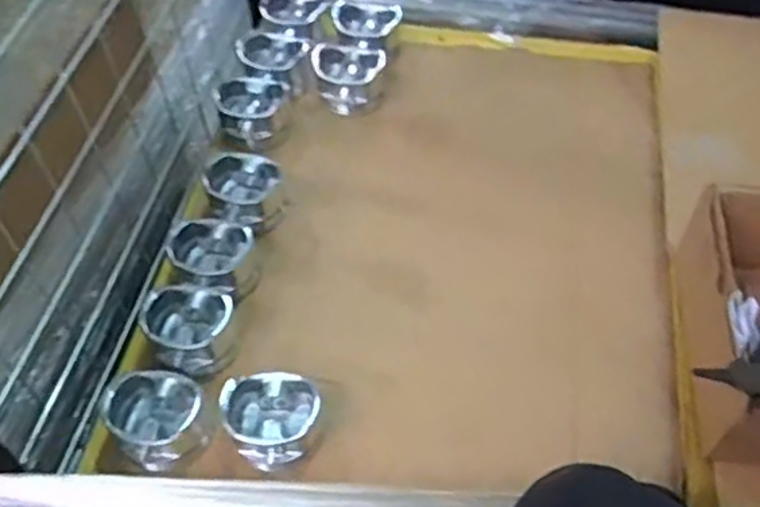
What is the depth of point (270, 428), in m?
0.602
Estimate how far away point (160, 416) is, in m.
0.606
